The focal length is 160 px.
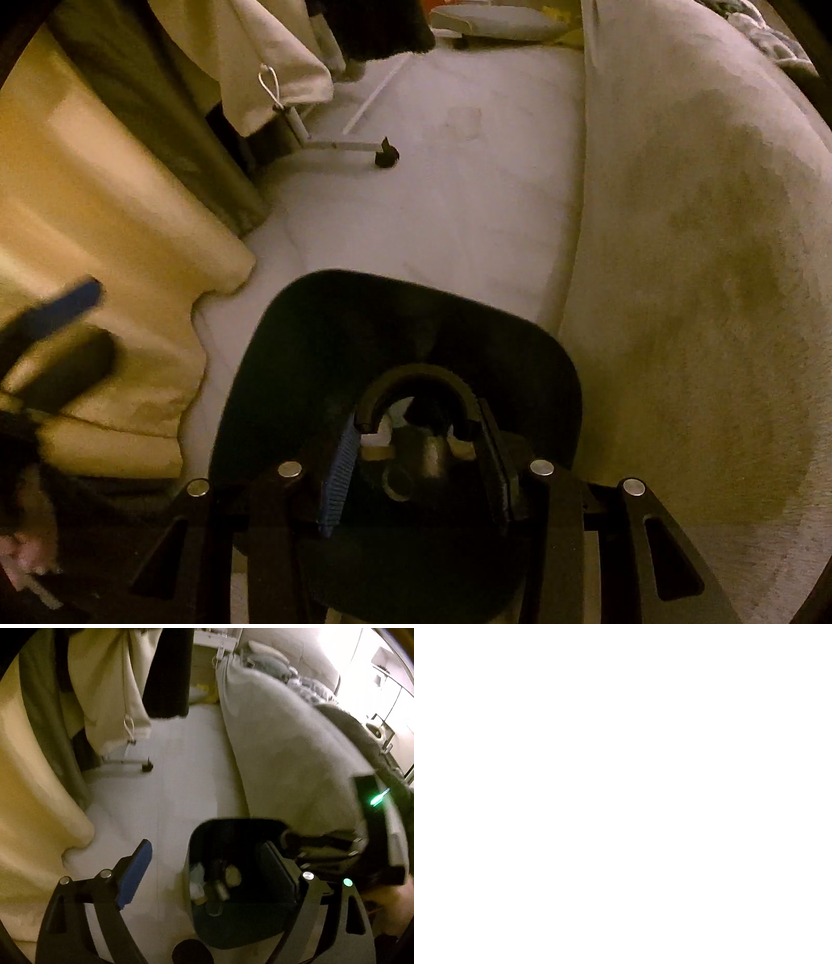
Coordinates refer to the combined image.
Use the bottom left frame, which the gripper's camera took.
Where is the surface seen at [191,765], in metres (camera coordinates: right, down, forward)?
(-0.063, -0.151, 0.716)

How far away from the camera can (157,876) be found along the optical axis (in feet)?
1.427

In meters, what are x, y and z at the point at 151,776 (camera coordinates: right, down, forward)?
(-0.226, -0.096, 0.637)

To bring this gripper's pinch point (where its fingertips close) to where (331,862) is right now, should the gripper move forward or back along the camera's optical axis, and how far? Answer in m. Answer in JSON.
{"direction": "back", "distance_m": 0.024}

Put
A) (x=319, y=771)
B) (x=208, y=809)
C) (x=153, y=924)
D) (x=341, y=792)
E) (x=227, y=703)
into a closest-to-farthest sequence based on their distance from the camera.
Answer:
(x=341, y=792) → (x=319, y=771) → (x=153, y=924) → (x=208, y=809) → (x=227, y=703)

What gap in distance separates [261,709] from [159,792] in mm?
509

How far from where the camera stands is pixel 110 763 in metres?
0.625

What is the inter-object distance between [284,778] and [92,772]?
29.35 inches

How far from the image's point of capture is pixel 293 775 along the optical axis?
0.334 meters

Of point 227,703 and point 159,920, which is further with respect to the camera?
point 227,703

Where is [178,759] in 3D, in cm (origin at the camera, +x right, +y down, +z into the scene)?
(-12.5, -18.4, 72.2)

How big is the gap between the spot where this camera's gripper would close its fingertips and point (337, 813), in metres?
0.251

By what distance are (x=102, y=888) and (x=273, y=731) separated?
1.704ft

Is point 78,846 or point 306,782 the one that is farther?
point 78,846

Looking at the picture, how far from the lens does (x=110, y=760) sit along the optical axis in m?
0.564

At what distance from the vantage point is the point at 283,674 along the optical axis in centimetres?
77.7

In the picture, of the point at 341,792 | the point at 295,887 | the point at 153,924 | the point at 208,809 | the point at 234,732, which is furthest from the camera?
the point at 234,732

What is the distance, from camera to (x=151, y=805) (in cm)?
56.4

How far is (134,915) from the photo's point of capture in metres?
0.348

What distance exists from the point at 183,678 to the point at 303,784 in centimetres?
39.8

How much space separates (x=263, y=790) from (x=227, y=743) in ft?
1.706

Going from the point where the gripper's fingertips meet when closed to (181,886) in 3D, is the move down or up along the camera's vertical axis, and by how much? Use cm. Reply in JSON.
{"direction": "down", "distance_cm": 23.5}

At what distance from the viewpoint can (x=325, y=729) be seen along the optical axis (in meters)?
0.320

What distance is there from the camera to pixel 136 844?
473 millimetres

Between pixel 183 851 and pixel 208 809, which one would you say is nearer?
pixel 183 851

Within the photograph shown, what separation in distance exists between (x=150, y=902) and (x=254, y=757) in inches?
22.98

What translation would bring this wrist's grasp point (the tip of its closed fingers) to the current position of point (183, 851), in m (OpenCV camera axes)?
(-0.071, 0.137, 0.369)
